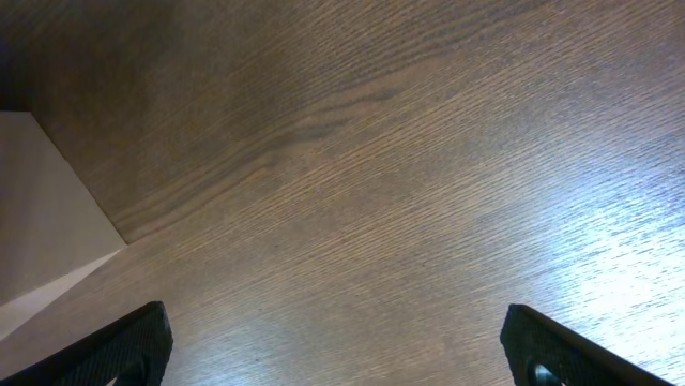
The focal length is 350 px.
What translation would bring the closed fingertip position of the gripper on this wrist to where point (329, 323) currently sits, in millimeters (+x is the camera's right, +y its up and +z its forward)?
(-8, -68, 176)

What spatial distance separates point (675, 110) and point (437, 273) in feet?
0.555

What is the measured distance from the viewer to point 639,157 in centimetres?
20.6

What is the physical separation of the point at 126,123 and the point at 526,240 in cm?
30.4

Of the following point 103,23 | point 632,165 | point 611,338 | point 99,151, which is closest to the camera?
point 632,165

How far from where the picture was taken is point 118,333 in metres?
0.073

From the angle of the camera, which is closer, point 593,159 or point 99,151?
point 593,159

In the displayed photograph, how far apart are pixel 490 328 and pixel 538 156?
12.5 cm

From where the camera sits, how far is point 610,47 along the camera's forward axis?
0.198 meters

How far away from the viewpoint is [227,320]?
28.9cm

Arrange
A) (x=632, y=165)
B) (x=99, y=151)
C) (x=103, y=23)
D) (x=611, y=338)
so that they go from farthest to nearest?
(x=99, y=151) > (x=103, y=23) > (x=611, y=338) > (x=632, y=165)

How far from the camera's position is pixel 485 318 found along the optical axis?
246 mm

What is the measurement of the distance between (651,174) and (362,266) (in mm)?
189

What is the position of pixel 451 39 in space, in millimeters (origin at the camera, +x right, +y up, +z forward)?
(69, 94, 213)

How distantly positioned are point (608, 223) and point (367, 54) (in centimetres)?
18.7

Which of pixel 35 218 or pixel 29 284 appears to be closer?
pixel 29 284

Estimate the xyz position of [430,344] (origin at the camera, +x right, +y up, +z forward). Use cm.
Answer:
(6.8, -11.4, 25.8)

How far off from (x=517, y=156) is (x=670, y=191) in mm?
90

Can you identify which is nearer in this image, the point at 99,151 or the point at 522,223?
the point at 522,223

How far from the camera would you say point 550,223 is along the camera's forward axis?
22.4 centimetres

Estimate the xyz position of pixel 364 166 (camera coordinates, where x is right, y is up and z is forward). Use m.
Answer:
(0.017, 0.017, 0.240)

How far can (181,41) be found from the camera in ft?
0.808

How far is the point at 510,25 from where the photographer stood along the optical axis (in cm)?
20.5

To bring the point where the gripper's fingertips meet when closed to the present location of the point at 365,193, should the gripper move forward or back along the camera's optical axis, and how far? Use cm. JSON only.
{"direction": "forward", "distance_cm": 14.9}

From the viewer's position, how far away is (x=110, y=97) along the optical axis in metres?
0.266

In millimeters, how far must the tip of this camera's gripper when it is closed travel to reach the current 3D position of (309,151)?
164

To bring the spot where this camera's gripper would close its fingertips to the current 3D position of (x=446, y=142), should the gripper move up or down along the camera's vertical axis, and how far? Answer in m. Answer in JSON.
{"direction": "up", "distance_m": 0.067}
